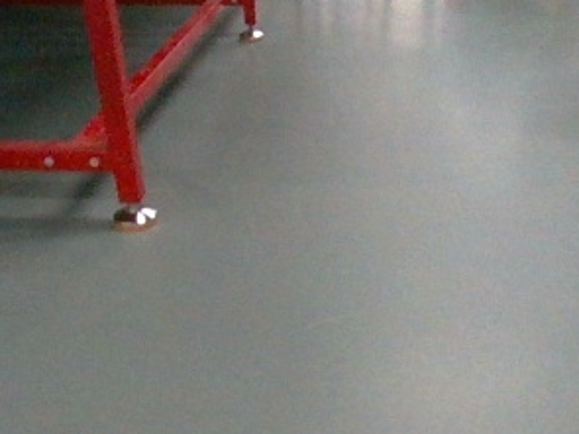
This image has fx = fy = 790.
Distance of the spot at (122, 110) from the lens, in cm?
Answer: ~135.6 cm
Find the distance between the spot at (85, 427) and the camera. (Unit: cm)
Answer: ~96.0 cm
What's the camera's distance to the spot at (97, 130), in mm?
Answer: ~1562 mm
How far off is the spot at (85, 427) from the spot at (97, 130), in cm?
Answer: ~74.5 cm
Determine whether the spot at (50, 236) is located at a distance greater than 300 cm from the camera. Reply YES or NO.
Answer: NO
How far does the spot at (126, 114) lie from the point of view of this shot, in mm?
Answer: ~1365 mm
